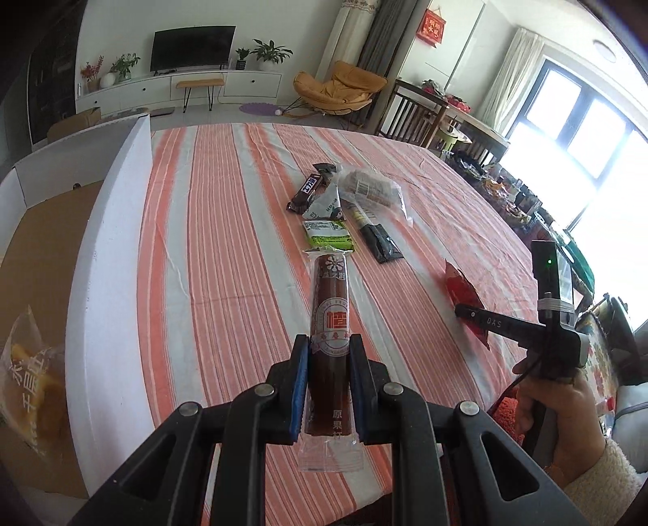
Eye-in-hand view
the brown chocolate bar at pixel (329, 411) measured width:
1.7cm
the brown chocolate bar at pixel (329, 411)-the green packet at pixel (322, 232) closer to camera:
The brown chocolate bar
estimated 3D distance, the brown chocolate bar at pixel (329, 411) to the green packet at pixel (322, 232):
24.0cm
